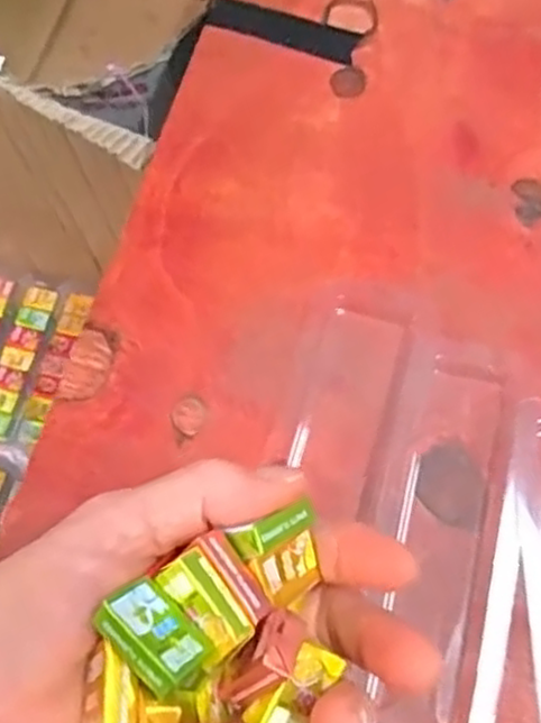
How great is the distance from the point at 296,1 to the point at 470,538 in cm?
25.0

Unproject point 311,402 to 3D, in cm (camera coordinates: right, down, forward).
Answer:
(1.5, 1.5, 28.2)

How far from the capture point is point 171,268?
0.302 m

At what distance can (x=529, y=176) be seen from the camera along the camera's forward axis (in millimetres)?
310

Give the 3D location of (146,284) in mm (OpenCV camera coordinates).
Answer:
(-47, -29, 300)

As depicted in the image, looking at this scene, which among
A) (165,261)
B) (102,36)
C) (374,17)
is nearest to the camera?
(165,261)

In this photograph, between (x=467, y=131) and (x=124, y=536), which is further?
(x=467, y=131)

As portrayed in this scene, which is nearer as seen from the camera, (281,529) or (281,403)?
(281,529)

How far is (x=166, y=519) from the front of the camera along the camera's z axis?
198 millimetres

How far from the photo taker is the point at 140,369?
0.290 m

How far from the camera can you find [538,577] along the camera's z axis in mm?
259

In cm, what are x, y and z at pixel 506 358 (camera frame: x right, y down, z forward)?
(8.6, -0.1, 28.5)

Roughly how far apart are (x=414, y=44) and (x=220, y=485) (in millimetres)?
232

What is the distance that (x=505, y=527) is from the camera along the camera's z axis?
265 millimetres

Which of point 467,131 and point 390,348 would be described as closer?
point 390,348

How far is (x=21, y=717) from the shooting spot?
180 millimetres

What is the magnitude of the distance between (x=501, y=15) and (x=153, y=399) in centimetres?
23.0

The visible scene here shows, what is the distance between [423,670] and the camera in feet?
0.618

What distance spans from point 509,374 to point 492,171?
0.085 metres

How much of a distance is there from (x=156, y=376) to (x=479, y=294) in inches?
4.89

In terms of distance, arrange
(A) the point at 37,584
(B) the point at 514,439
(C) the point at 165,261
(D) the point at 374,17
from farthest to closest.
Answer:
(D) the point at 374,17 > (C) the point at 165,261 > (B) the point at 514,439 > (A) the point at 37,584

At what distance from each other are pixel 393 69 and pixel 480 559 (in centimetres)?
20.5

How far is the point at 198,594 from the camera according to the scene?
18.8 centimetres
